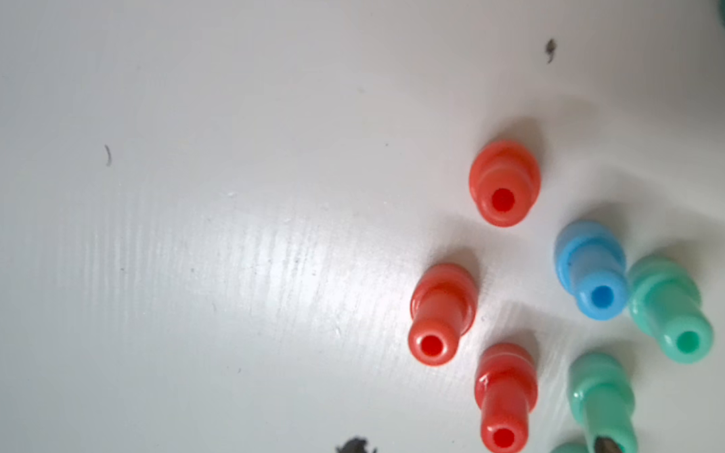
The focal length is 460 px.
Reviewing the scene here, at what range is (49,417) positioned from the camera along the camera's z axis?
0.250m

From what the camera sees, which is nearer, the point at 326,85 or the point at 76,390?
the point at 326,85

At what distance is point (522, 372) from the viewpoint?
166 mm

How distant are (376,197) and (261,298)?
64 mm

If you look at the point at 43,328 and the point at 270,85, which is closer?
the point at 270,85

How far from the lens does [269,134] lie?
180 mm

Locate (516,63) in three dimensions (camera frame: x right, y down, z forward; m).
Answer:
(0.053, -0.052, 0.147)

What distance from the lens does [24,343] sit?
239mm

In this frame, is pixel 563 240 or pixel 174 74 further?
pixel 174 74

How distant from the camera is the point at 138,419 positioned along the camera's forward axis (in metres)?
0.238

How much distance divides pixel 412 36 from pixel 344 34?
24 millimetres

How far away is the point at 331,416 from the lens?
212 millimetres

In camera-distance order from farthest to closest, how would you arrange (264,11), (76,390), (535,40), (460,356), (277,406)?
(76,390) > (277,406) > (460,356) > (264,11) > (535,40)

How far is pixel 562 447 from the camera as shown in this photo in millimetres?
187

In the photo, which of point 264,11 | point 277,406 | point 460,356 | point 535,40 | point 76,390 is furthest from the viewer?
point 76,390

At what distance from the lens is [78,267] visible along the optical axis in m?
0.220

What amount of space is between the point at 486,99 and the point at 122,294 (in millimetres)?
166

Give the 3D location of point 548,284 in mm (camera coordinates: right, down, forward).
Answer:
(73, 21, 167)

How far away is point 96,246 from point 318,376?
10.0cm

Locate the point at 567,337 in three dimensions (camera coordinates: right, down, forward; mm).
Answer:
(83, 42, 171)

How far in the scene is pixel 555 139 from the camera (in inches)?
5.91

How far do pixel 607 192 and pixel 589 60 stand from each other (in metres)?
0.044

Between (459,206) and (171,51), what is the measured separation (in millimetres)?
113
